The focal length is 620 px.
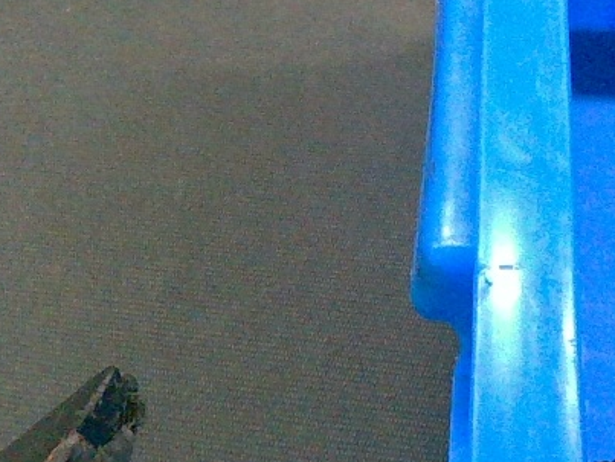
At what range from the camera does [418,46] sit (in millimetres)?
335

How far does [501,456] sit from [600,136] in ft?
0.820

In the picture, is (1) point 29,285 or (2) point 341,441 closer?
(2) point 341,441

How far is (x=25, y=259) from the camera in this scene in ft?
0.962

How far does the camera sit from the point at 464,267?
105mm

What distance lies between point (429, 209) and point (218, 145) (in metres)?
0.217

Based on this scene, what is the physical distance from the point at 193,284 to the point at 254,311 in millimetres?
32

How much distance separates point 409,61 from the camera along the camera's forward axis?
330mm

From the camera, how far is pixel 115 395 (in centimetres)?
9.3

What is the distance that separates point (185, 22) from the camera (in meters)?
0.364

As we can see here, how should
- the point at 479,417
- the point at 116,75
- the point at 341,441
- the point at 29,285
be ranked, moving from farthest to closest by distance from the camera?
the point at 116,75 → the point at 29,285 → the point at 341,441 → the point at 479,417

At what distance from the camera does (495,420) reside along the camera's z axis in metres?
0.078

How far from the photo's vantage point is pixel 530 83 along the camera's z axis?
10.3 centimetres

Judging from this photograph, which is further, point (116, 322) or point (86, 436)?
point (116, 322)

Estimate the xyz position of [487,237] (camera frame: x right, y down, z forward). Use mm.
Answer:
(27, 1, 92)

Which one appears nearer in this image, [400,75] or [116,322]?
[116,322]

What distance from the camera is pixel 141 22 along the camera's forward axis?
1.206 feet

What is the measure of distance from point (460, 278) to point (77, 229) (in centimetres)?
23.5

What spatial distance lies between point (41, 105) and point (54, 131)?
21 millimetres

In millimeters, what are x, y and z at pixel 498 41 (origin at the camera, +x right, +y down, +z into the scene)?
(33, -33, 108)

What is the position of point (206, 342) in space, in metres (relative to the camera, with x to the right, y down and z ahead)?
(-0.042, 0.048, 0.262)

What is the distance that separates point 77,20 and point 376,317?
0.257m

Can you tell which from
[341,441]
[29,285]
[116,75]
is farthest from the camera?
[116,75]
